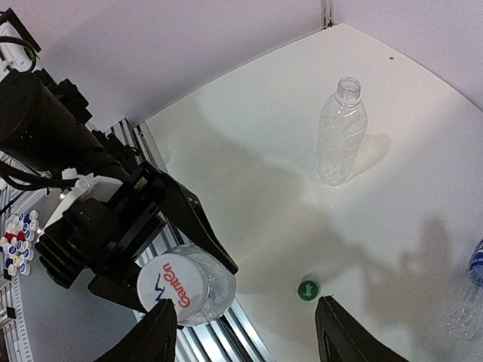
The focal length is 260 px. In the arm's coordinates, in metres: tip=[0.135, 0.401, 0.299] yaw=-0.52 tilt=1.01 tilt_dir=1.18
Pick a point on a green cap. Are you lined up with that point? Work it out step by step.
Green cap: at (309, 288)
Going straight down, the gripper lands at: (288, 320)
Error right in the picture ≈ 0.034 m
Error up in the picture ≈ 0.043 m
Picture right, in the arm's axes = (cos(yaw), sin(yaw)) = (cos(-0.52), sin(-0.52)) = (0.868, -0.497)
Picture up, in the arm's axes = (-sin(yaw), cos(yaw)) = (0.497, 0.868)
Move = error right × picture right + error up × picture up = 0.034 × (0.868, -0.497) + 0.043 × (0.497, 0.868) = (0.051, 0.020) m
Goal = tip + move = (0.135, 0.401) + (0.051, 0.020) = (0.186, 0.421) m
Distance to move = √(0.051² + 0.020²) = 0.055 m
Lined up (within 0.02 m)? 0.055 ≥ 0.02, so no
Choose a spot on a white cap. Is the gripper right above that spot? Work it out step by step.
White cap: at (171, 277)
Going straight down, the gripper lands at: (288, 320)
Error right in the picture ≈ -0.031 m
Error up in the picture ≈ 0.014 m
Picture right, in the arm's axes = (cos(yaw), sin(yaw)) = (cos(-0.52), sin(-0.52)) = (0.868, -0.497)
Picture up, in the arm's axes = (-sin(yaw), cos(yaw)) = (0.497, 0.868)
Move = error right × picture right + error up × picture up = -0.031 × (0.868, -0.497) + 0.014 × (0.497, 0.868) = (-0.020, 0.028) m
Goal = tip + move = (0.135, 0.401) + (-0.020, 0.028) = (0.115, 0.429) m
Distance to move = √((-0.020)² + 0.028²) = 0.034 m
Lined up (within 0.02 m)? 0.034 ≥ 0.02, so no
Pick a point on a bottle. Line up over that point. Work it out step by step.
Bottle: at (343, 124)
Going straight down, the gripper lands at: (288, 320)
Error right in the picture ≈ 0.097 m
Error up in the picture ≈ 0.204 m
Picture right, in the arm's axes = (cos(yaw), sin(yaw)) = (cos(-0.52), sin(-0.52)) = (0.868, -0.497)
Picture up, in the arm's axes = (-sin(yaw), cos(yaw)) = (0.497, 0.868)
Move = error right × picture right + error up × picture up = 0.097 × (0.868, -0.497) + 0.204 × (0.497, 0.868) = (0.186, 0.129) m
Goal = tip + move = (0.135, 0.401) + (0.186, 0.129) = (0.321, 0.530) m
Distance to move = √(0.186² + 0.129²) = 0.226 m
Lined up already (within 0.02 m)? 0.226 ≥ 0.02, so no
